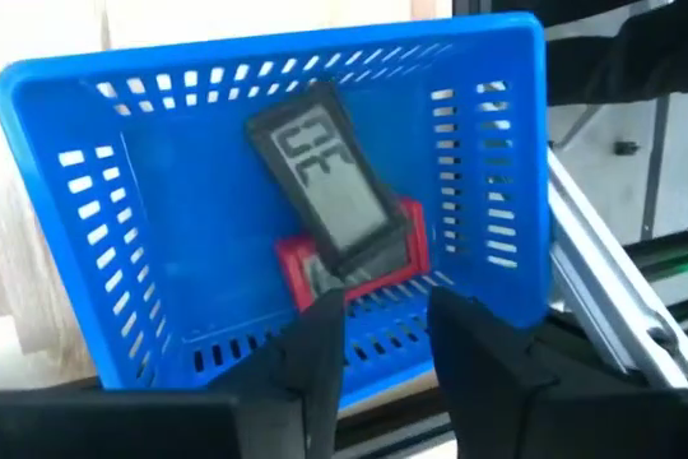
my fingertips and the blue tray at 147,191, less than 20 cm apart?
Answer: Yes
